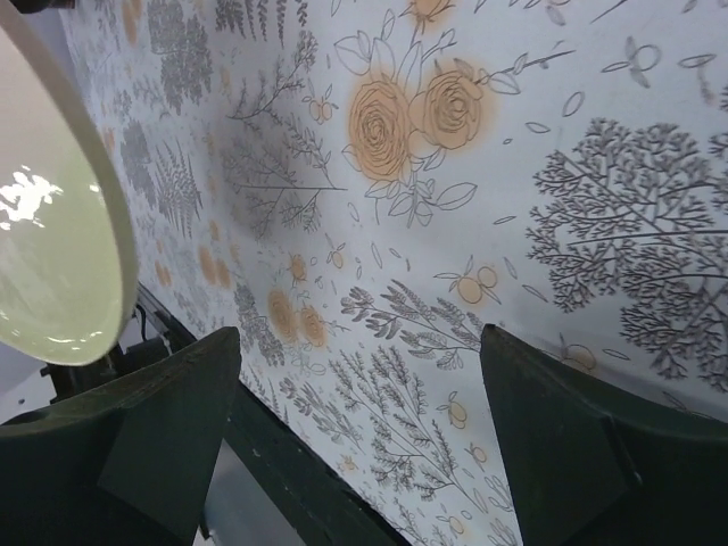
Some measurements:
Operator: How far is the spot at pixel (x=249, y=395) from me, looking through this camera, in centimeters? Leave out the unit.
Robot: 43.5
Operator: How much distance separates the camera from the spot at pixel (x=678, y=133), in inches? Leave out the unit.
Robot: 4.2
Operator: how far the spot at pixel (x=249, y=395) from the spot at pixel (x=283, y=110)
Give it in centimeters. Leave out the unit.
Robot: 28.9
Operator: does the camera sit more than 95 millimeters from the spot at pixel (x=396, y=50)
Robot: yes
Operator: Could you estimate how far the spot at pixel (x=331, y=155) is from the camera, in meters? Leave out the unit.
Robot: 0.219
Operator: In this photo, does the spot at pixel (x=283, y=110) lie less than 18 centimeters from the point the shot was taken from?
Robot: no
